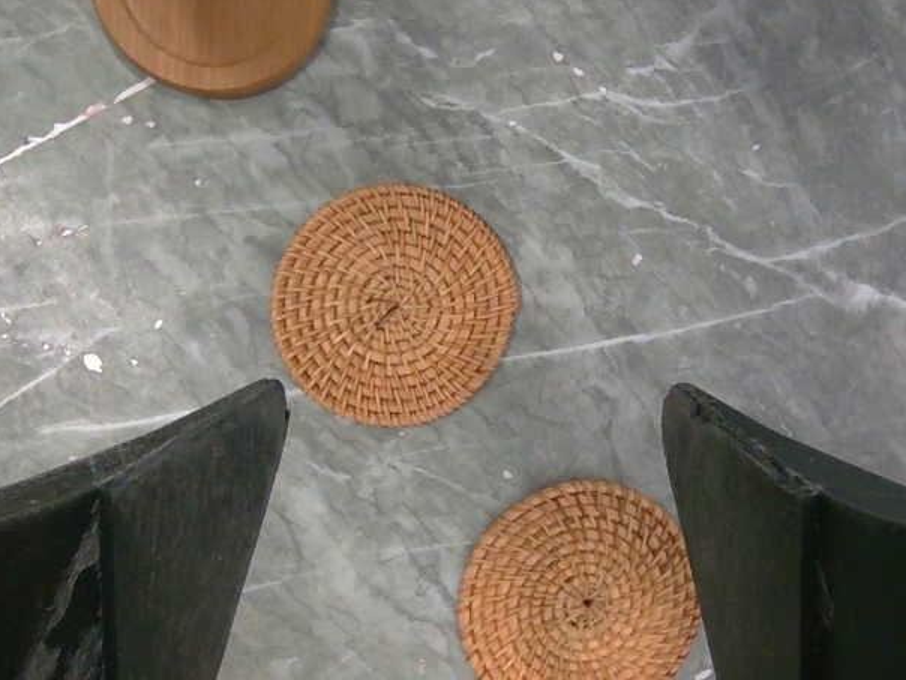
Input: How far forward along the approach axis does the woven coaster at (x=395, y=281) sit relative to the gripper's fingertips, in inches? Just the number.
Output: 3.9
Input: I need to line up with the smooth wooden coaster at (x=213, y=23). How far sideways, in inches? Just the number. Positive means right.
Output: -4.2
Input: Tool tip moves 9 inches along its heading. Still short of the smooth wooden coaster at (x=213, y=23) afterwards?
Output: No
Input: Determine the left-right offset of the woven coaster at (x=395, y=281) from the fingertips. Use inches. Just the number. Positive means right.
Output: -1.4
